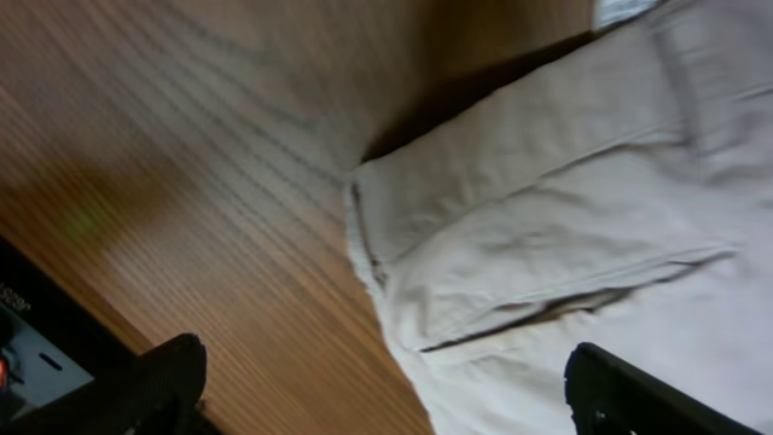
Question: how far in front of the tool tip is the grey garment at 568,216, along the approach
Reply in plain English.
Answer: 8.1 cm.

Question: State whether the grey garment at 568,216 appears left or right of the gripper. Reply in plain English.
Answer: Right, no doubt.

